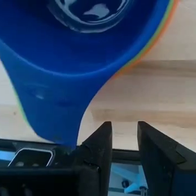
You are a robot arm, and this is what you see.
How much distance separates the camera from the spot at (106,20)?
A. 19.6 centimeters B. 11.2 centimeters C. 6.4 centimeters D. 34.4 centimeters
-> B.
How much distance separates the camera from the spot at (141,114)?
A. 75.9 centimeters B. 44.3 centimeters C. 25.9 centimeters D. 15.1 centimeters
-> D.
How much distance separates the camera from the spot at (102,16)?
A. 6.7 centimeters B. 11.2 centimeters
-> B.
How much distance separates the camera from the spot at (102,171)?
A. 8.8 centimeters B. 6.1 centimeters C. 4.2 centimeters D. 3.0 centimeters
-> B.
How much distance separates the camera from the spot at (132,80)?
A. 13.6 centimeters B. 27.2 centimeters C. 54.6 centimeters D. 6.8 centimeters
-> A.
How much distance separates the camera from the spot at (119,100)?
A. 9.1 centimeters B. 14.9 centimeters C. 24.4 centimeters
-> B.
